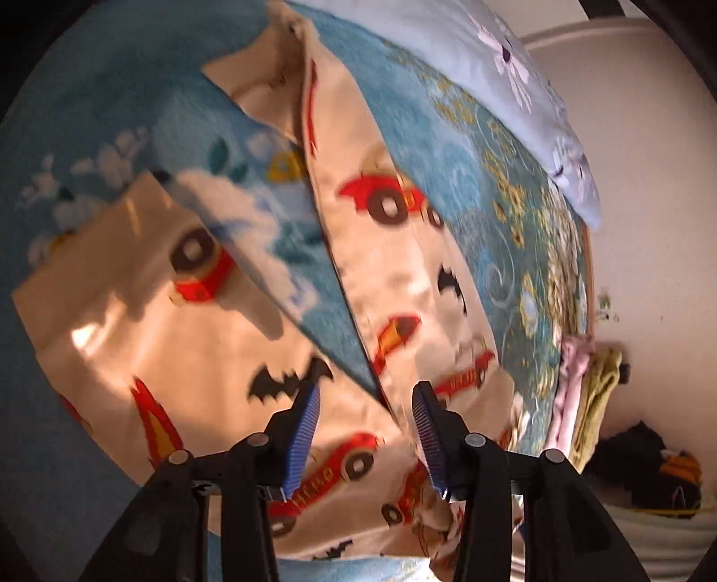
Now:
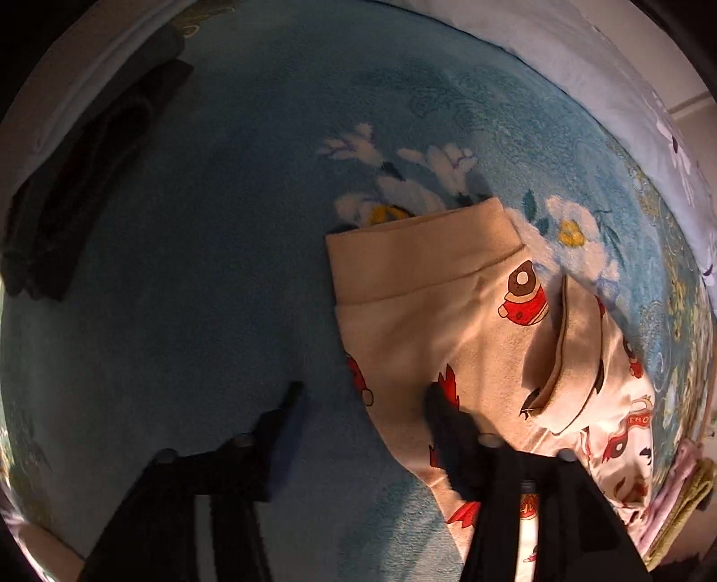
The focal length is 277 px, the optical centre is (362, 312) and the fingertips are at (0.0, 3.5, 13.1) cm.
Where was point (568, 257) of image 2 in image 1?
[283, 196]
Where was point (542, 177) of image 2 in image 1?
[244, 115]
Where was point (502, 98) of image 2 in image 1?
[213, 45]
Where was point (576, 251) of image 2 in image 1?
[299, 183]
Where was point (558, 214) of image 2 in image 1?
[267, 150]
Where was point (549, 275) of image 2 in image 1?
[245, 231]
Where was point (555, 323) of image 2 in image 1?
[260, 283]
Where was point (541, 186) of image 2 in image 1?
[241, 127]
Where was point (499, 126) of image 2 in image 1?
[195, 80]
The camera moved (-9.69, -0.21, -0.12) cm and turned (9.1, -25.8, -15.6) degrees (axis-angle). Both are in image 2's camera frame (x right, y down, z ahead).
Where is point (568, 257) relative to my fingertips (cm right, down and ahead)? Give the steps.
Same point in image 1: (283, 196)
Lens distortion: too large to triangulate
Estimated depth ~ 13.9 cm
Right of the camera ~ 13.2 cm
Down from the camera ~ -3.5 cm
From the fingertips = (right, down, depth) - fingertips = (13.2, -3.5, 13.9) - (0.0, 3.5, 13.1) = (13.2, -7.0, 0.8) cm
Between the fingers? no
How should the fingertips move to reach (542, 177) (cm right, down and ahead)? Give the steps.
Same point in image 1: (244, 115)
Lens distortion: too large to triangulate
Estimated depth ~ 13.9 cm
Right of the camera ~ 11.9 cm
Down from the camera ~ -9.0 cm
From the fingertips = (right, down, depth) - fingertips = (11.9, -9.0, 13.9) - (0.0, 3.5, 13.1) = (11.9, -12.5, 0.8) cm
Between the fingers? no
